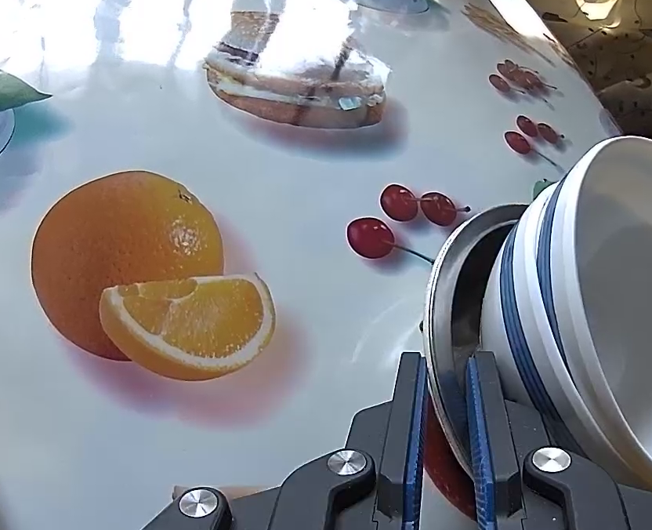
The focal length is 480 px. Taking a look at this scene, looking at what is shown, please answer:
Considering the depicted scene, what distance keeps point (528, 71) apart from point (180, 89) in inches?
10.60

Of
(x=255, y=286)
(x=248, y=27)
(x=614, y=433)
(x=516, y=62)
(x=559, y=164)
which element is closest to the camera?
(x=614, y=433)

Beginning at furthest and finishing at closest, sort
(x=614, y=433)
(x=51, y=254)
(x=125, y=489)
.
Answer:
1. (x=51, y=254)
2. (x=125, y=489)
3. (x=614, y=433)

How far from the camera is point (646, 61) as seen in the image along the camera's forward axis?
0.526m

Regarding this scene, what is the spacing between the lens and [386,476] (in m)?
0.078

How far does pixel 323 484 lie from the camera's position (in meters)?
0.076

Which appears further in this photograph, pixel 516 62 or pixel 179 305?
pixel 516 62

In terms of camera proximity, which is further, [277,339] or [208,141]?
[208,141]

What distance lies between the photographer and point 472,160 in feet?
0.773

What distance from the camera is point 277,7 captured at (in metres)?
0.233

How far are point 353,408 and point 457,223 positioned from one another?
0.101 meters

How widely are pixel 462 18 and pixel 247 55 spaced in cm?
20.5

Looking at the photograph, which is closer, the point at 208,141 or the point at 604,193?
the point at 604,193

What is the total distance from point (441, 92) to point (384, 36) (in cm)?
4.9

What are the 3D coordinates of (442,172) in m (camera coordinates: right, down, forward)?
(0.055, -0.044, 0.222)

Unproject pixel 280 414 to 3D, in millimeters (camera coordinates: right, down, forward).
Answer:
(-15, 44, 139)

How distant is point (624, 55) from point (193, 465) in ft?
2.262

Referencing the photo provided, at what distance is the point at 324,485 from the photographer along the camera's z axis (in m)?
0.076

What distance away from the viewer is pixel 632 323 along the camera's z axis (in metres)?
0.143

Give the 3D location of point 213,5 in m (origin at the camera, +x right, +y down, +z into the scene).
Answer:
(-0.063, -0.127, 0.214)

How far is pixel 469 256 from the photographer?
14.1 cm

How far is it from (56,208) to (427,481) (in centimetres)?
14.8

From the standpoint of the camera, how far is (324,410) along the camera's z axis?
145 millimetres
